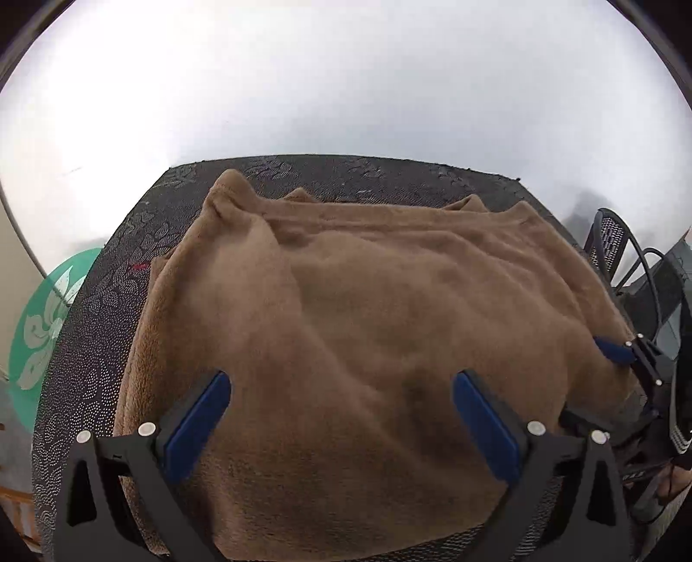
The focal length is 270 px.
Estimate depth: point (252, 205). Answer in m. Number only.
0.232
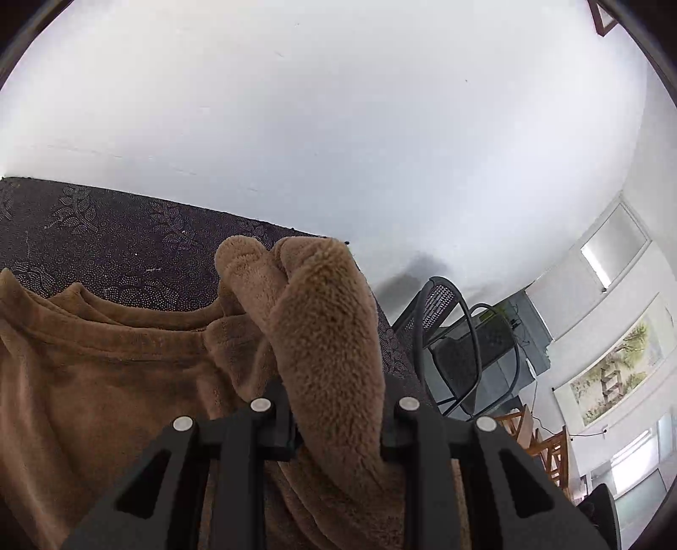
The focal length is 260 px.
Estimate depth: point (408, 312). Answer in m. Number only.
0.835
